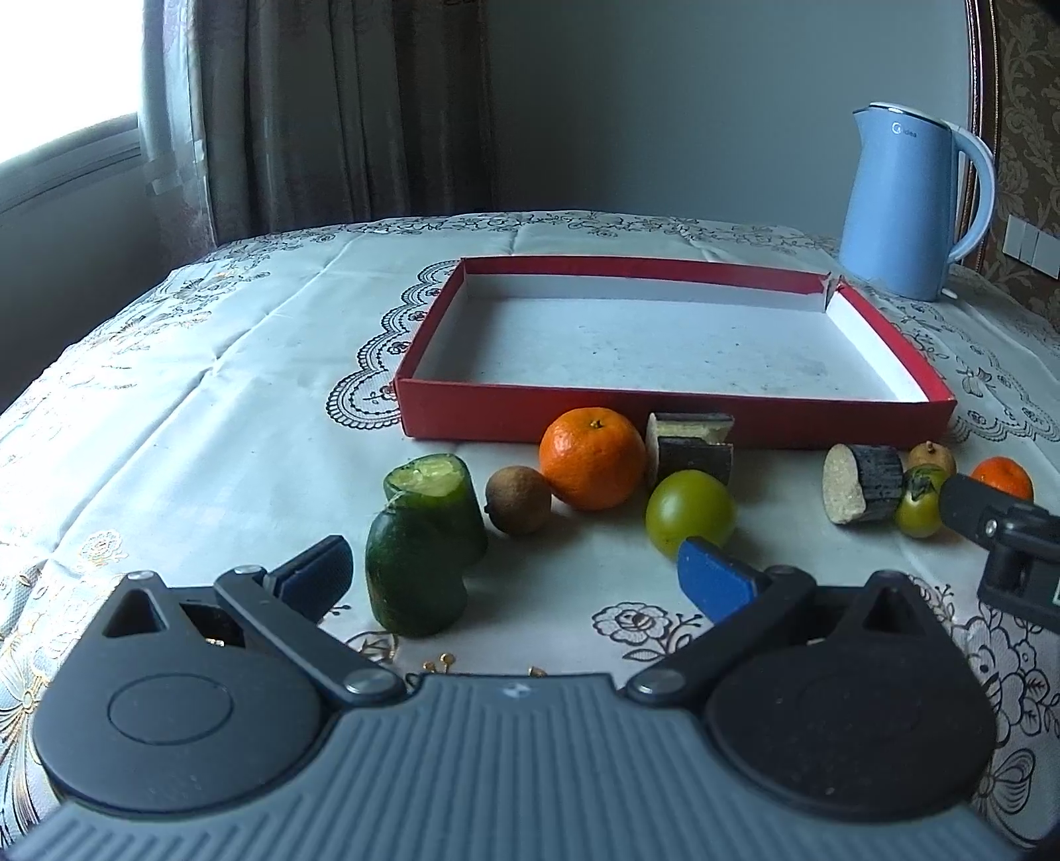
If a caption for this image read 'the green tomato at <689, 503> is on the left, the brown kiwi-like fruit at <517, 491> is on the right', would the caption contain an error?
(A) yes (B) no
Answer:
A
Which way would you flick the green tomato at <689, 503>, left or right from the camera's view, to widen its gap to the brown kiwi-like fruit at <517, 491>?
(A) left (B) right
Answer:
B
